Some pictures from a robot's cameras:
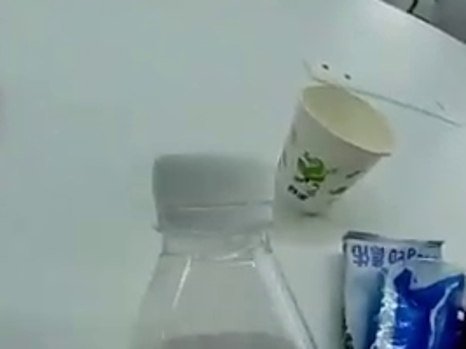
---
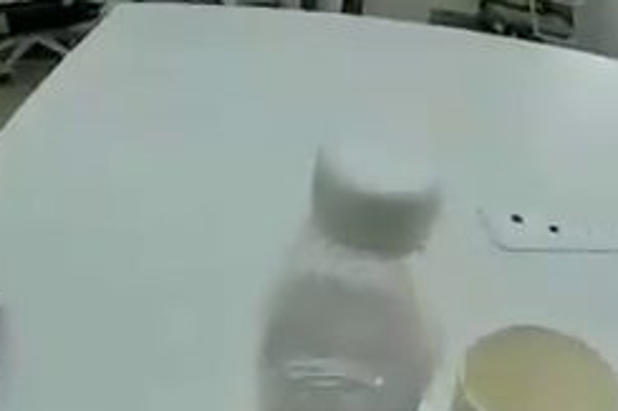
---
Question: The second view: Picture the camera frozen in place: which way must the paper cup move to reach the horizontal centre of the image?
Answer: left

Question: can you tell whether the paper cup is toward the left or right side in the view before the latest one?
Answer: right

